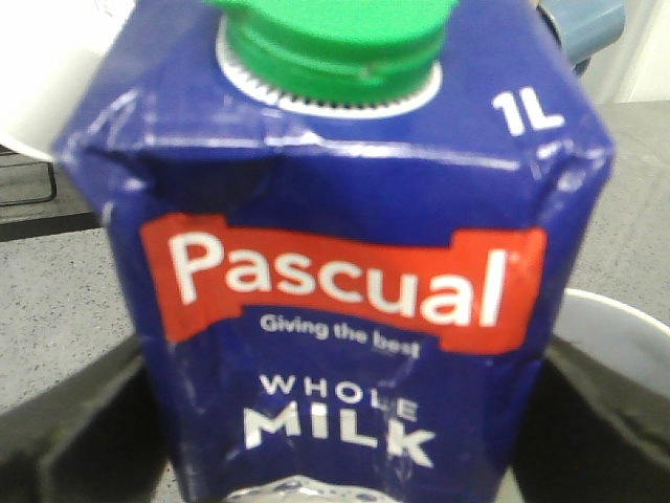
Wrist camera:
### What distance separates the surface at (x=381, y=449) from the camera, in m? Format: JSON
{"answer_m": 0.080}

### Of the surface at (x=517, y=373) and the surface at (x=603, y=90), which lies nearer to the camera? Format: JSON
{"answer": "surface at (x=517, y=373)"}

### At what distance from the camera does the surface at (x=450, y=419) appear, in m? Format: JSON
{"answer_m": 0.074}

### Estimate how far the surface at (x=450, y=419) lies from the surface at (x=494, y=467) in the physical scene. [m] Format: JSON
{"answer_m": 0.017}

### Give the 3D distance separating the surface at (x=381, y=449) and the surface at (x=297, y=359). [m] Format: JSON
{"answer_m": 0.022}

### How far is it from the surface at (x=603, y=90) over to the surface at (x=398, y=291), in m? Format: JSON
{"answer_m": 0.840}

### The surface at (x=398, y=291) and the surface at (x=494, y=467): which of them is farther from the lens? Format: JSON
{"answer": "surface at (x=494, y=467)"}

